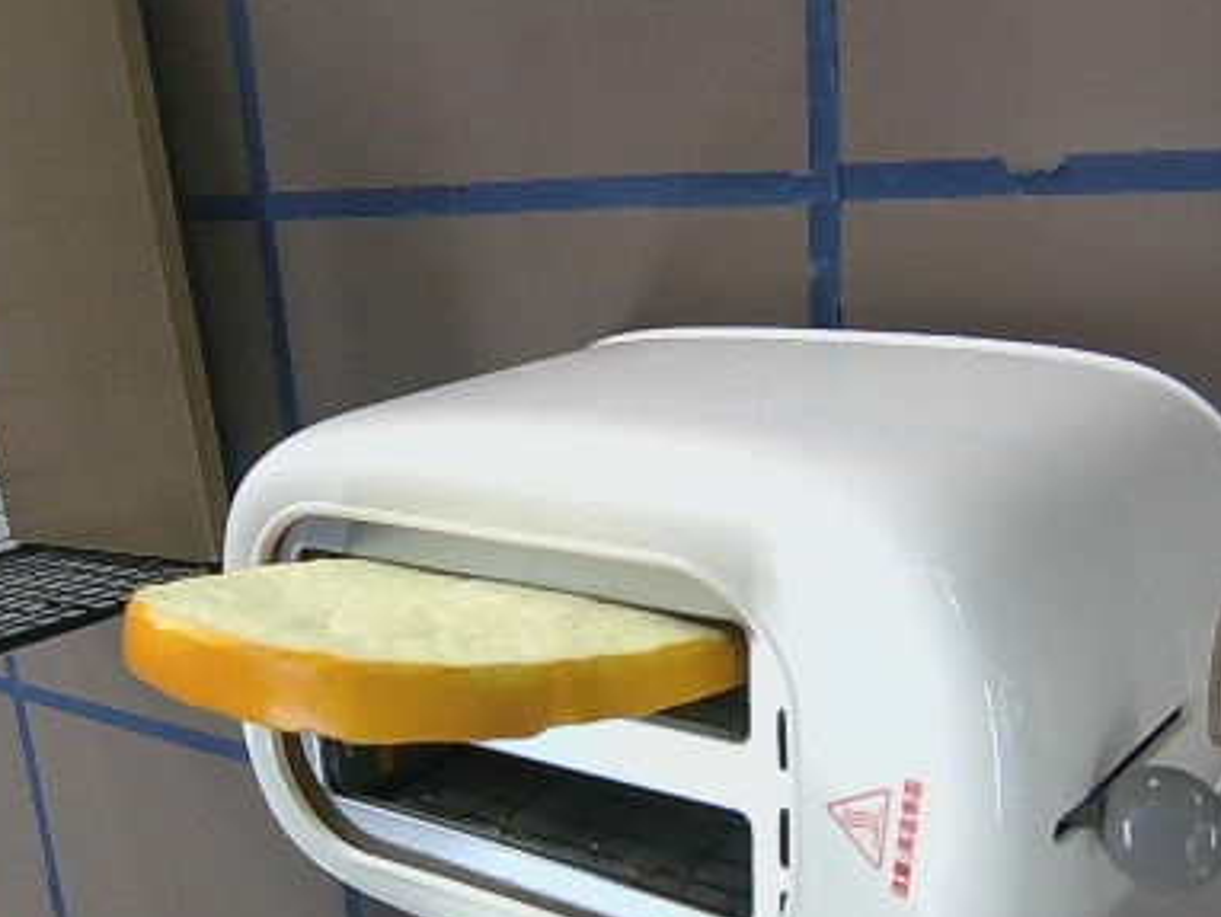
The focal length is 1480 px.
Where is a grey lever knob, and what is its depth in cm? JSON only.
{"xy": [1168, 829], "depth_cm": 27.6}
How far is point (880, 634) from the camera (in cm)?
27.0
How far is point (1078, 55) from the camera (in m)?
0.375
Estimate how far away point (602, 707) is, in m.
0.275
